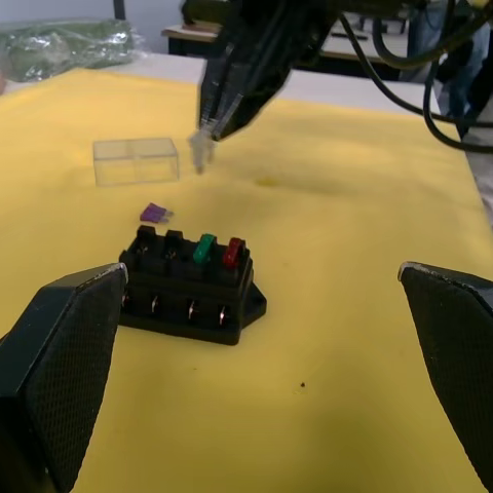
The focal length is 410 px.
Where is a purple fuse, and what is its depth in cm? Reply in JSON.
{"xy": [153, 213], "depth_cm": 28.0}
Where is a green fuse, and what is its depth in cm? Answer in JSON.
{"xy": [202, 249], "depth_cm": 18.8}
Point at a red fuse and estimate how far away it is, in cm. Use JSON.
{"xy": [232, 253], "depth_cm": 18.4}
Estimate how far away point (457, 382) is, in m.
0.078
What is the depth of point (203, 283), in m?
0.179
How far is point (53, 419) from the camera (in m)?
0.064
